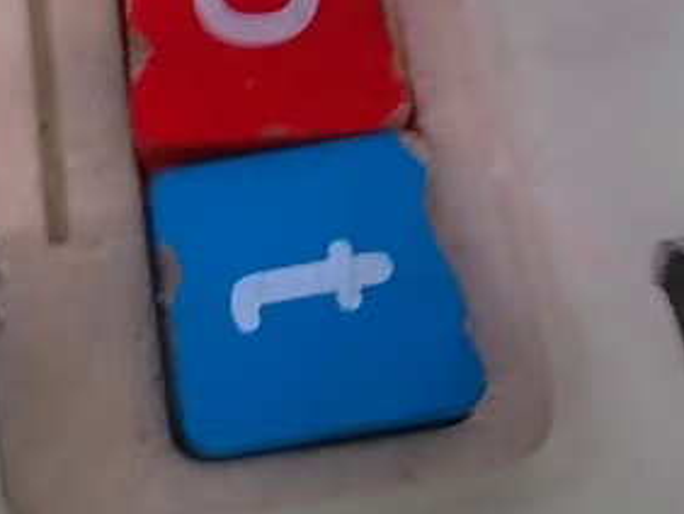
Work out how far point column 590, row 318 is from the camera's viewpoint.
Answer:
Roughly 10.8 centimeters.
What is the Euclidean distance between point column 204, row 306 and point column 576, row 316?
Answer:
About 4.0 centimeters.
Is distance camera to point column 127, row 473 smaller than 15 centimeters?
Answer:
yes
